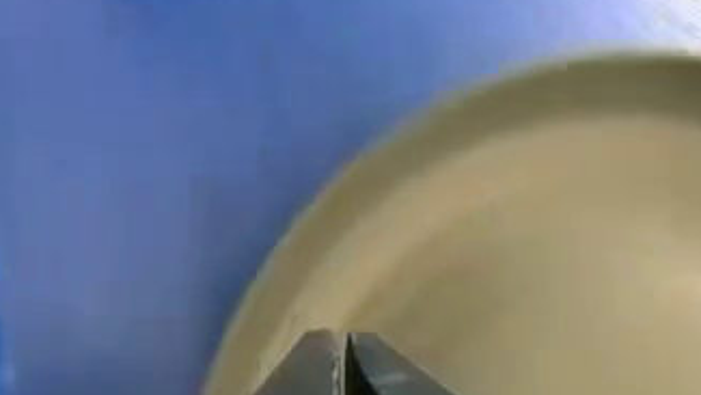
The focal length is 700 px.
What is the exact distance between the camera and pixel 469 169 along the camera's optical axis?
189 millimetres

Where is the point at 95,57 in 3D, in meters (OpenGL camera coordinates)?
(-0.074, 0.041, -0.203)

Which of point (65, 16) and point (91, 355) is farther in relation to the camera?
point (65, 16)

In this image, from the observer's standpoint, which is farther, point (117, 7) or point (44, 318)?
point (117, 7)

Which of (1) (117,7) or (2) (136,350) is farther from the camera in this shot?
(1) (117,7)

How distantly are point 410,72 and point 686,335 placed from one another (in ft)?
0.37

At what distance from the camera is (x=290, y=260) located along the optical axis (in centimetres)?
16.4

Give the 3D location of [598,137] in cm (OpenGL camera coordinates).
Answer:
(6.7, 1.6, -20.1)

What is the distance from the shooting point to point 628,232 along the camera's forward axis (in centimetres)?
21.4

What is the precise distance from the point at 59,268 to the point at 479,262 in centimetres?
11.7

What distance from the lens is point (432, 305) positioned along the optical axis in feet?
0.64

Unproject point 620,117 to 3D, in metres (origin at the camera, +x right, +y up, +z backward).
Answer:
(0.073, 0.021, -0.200)

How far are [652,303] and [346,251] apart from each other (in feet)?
0.32

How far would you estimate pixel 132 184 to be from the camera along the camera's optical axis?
0.644 feet

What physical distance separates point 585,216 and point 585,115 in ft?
0.10

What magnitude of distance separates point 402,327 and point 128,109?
0.10 metres

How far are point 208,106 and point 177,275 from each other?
2.00 inches

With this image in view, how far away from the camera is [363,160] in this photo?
0.553 feet

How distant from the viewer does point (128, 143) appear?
199mm

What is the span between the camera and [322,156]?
210mm

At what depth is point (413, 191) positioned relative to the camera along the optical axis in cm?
18.2
